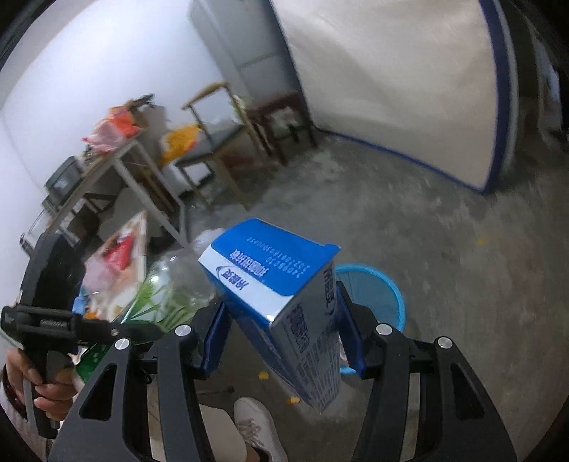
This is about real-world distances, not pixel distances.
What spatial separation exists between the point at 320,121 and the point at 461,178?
1.155 metres

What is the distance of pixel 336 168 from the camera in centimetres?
119.1

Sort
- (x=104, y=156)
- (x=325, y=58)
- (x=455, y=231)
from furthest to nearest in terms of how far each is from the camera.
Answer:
(x=325, y=58), (x=104, y=156), (x=455, y=231)

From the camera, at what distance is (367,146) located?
1.241 m

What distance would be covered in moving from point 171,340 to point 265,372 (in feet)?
2.179

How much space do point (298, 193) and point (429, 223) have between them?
2.234ft

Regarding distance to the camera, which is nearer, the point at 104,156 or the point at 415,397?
the point at 415,397

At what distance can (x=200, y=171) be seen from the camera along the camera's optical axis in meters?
1.785

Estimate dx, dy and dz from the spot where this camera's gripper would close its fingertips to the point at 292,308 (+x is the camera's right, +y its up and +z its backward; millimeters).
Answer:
(2, 14, 65)

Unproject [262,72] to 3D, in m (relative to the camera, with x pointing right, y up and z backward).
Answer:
(-0.153, 1.321, -1.420)

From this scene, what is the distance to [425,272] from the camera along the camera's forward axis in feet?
1.971

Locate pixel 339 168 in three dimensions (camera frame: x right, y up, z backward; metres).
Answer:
(0.331, 0.380, -1.183)

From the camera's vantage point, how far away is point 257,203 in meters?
1.264

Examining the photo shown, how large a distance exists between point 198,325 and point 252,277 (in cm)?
3.4

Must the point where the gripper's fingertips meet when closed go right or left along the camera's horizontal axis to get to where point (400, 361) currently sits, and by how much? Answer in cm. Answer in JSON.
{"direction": "right", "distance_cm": 3.8}

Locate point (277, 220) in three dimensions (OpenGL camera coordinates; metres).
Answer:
(-0.023, 0.071, -1.081)

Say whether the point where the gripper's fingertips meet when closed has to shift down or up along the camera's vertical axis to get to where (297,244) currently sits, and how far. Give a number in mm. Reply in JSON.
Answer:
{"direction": "up", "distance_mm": 33}

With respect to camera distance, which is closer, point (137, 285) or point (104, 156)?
point (137, 285)

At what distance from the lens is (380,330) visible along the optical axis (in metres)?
0.072

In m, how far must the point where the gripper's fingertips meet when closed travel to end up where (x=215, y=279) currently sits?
0.060

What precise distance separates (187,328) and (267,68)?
193.5 centimetres

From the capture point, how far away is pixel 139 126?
5.434 feet

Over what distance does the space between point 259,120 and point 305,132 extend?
2.126 feet

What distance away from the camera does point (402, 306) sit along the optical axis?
377mm

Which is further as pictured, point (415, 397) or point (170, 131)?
point (170, 131)

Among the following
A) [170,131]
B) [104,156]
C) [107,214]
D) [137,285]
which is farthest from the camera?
[170,131]

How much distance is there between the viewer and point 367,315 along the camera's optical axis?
85 millimetres
